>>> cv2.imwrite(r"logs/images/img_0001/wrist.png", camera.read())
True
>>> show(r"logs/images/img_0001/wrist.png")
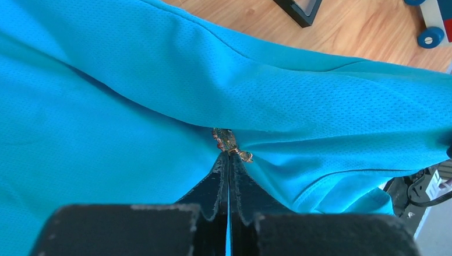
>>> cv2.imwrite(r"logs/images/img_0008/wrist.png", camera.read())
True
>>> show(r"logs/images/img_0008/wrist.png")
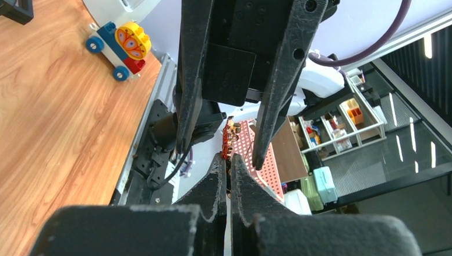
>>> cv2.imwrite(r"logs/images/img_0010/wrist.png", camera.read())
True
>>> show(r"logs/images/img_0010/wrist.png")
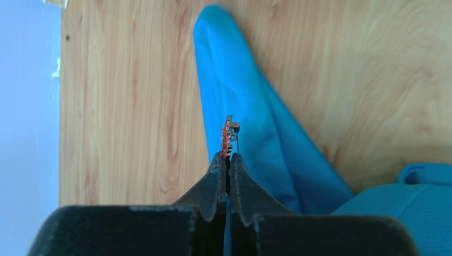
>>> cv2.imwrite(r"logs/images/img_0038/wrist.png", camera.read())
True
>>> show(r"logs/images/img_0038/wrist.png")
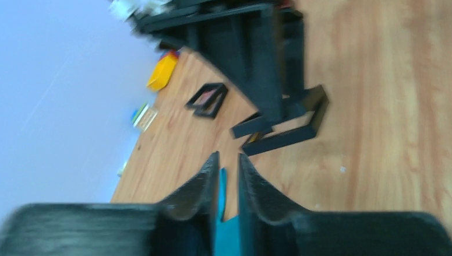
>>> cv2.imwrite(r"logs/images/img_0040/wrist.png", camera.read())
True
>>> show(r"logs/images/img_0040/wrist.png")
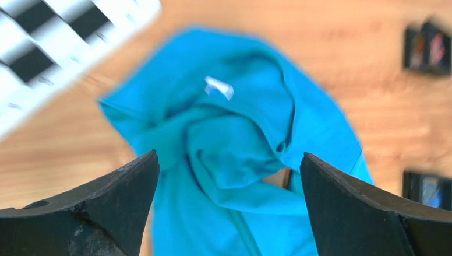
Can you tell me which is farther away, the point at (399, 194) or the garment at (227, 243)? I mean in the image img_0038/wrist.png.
The garment at (227, 243)

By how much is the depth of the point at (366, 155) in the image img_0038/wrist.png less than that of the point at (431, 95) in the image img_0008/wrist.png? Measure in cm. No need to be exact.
380 cm

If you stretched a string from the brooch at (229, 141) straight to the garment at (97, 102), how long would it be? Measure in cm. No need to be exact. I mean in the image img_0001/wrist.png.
Approximately 9 cm

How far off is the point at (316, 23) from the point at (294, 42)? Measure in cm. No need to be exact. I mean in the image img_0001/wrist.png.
Approximately 4 cm

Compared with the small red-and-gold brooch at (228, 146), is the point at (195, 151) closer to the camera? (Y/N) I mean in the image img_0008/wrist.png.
N

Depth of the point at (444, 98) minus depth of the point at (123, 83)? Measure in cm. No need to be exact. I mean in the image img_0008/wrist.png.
Approximately 323 cm

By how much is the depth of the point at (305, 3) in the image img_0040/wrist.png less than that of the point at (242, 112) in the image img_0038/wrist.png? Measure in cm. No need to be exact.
9 cm

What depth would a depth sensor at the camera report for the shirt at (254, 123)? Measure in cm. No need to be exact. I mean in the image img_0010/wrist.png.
Approximately 17 cm

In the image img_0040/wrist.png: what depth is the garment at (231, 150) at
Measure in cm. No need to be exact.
Approximately 26 cm

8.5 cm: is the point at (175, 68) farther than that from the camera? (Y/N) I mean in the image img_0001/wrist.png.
Y

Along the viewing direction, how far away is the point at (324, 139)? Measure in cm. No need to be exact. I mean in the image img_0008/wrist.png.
Approximately 455 cm

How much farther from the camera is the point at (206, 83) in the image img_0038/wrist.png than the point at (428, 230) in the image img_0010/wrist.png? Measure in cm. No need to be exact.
44 cm

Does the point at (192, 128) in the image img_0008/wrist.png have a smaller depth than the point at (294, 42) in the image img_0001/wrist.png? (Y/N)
Y

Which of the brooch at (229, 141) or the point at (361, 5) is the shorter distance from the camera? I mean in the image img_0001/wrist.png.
The brooch at (229, 141)

